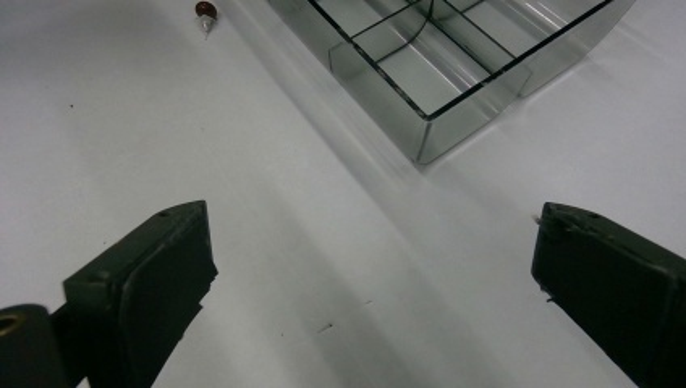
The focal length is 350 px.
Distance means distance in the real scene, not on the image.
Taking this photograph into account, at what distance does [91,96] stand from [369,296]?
17.7 cm

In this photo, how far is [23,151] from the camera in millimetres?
174

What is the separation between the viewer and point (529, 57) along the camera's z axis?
0.126 m

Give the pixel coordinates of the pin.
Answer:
[203, 13]

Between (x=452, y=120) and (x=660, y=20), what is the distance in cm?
15.4

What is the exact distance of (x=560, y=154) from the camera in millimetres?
159

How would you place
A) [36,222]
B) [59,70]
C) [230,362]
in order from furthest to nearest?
[59,70]
[36,222]
[230,362]

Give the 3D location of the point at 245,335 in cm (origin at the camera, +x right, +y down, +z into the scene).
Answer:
(-3.8, 5.5, 13.6)

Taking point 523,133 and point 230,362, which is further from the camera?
point 523,133

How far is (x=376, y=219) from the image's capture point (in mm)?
152

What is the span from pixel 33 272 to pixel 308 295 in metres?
0.120

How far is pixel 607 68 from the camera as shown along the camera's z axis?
17.6cm

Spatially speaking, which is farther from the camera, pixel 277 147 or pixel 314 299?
pixel 277 147

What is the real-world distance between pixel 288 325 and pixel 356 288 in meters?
0.030

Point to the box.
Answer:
[452,89]

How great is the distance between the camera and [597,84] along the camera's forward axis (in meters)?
0.172

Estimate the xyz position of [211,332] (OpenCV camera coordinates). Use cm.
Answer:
(-5.1, 5.5, 13.7)

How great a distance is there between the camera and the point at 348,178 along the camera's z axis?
0.524 ft

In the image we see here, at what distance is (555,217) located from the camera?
7.7 cm
